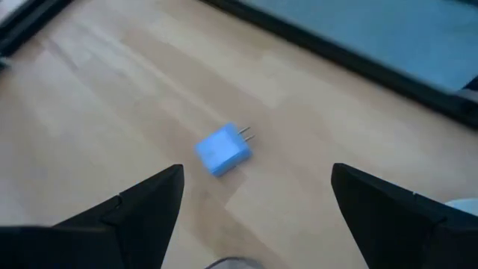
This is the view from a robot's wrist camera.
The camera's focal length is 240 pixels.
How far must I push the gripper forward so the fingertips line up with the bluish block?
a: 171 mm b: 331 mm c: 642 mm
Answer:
a: 171 mm
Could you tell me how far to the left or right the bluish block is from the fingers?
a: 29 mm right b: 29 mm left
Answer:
b: 29 mm left
